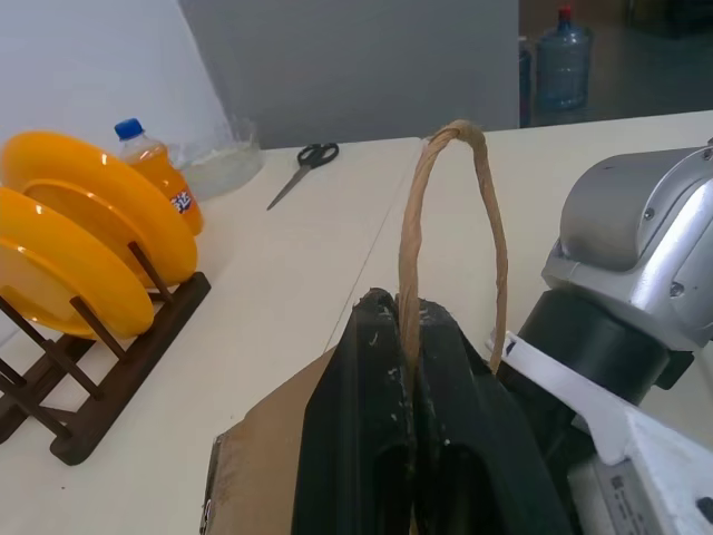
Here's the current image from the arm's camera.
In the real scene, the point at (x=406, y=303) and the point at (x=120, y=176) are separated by 350 mm, point to point.
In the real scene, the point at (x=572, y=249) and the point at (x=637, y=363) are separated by 50 mm, point to point.
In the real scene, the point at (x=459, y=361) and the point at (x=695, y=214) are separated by 134 mm, point to point.
